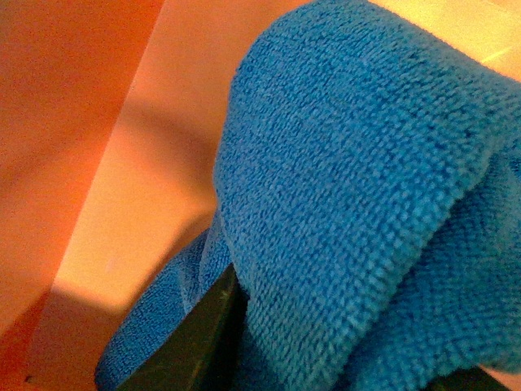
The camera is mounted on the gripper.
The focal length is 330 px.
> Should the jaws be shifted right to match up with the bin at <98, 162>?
no
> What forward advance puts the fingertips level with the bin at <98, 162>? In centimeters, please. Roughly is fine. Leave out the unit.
9
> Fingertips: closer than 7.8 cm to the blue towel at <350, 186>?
yes
